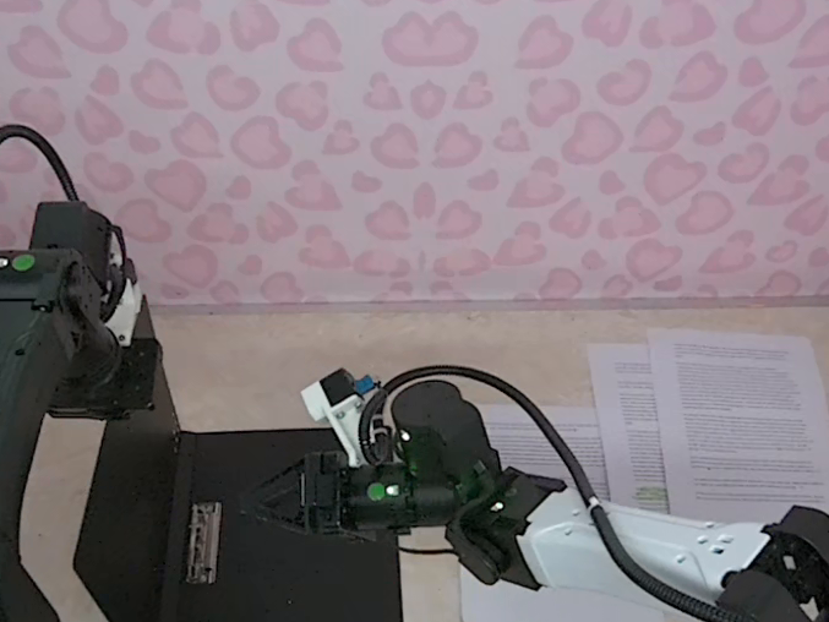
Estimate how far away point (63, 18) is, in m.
0.949
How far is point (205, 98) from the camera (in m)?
1.028
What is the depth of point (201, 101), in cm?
103.1
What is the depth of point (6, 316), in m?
0.594
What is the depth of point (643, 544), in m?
0.595
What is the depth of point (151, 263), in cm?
119.7
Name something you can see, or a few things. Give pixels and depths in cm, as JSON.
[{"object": "middle printed paper sheet", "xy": [634, 456], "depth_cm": 107.9}]
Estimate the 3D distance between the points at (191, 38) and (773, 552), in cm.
76.8
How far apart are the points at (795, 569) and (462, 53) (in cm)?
65.7
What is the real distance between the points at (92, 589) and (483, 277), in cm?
68.0
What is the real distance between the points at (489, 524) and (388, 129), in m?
0.551
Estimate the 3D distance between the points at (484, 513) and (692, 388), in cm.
55.0
